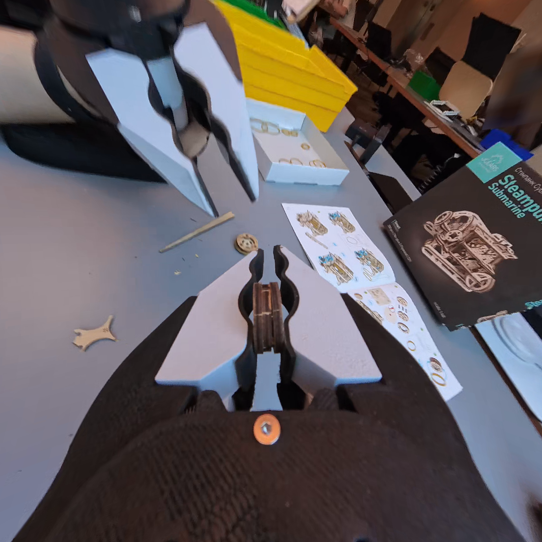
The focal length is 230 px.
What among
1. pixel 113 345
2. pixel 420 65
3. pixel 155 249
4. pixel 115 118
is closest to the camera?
pixel 115 118

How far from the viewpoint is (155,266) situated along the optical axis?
218 mm

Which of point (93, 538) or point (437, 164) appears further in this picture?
point (437, 164)

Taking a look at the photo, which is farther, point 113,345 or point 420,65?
point 420,65

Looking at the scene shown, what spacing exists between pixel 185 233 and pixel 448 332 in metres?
0.383

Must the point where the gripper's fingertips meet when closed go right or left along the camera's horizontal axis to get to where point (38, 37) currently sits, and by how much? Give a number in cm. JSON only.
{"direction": "left", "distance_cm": 18.7}

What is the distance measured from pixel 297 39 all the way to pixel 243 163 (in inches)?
25.33

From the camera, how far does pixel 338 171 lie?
40.3cm

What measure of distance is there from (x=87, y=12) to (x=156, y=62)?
34 millimetres

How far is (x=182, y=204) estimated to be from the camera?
0.271 metres

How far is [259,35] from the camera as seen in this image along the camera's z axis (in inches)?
19.90

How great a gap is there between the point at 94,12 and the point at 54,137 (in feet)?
0.557

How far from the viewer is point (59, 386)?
0.149m

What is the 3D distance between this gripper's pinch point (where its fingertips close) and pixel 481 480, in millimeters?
128

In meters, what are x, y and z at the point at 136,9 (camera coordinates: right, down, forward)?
(-0.072, -0.141, 0.122)

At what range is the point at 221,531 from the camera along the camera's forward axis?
0.038 m

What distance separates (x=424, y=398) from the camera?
0.060 m

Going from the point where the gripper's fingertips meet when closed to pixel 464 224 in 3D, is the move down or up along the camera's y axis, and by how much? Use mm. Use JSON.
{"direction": "up", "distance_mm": 51}

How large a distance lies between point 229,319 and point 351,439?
0.168 feet

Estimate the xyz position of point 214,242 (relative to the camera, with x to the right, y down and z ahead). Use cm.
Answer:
(-6.4, -3.3, 25.9)

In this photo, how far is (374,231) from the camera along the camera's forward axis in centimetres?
40.1

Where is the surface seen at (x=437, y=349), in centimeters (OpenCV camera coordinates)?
(22.1, 10.4, 30.1)

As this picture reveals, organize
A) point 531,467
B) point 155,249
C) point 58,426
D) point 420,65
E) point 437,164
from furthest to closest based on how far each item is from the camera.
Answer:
point 420,65 > point 437,164 > point 531,467 > point 155,249 > point 58,426

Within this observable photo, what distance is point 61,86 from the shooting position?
0.192m

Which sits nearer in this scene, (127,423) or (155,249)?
(127,423)

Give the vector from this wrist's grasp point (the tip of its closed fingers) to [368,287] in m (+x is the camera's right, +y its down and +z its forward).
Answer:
(0.137, 0.036, 0.161)

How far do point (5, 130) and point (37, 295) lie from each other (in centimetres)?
18.5
